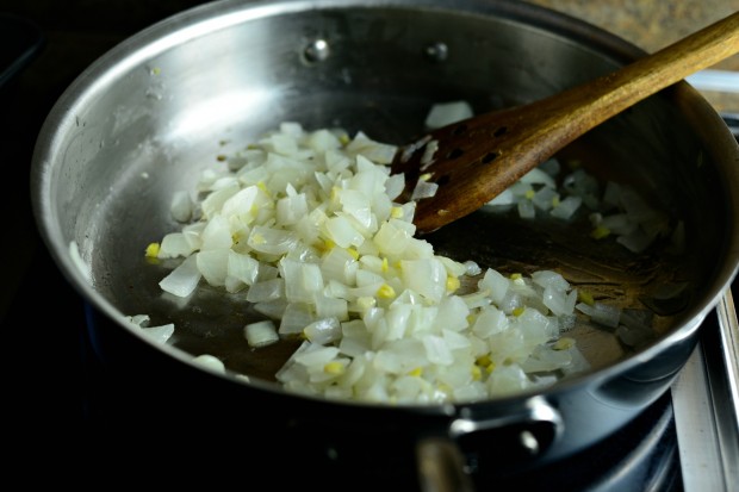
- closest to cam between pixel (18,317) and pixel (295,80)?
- pixel (18,317)
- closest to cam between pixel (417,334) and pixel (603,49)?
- pixel (417,334)
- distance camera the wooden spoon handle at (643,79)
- 56 centimeters
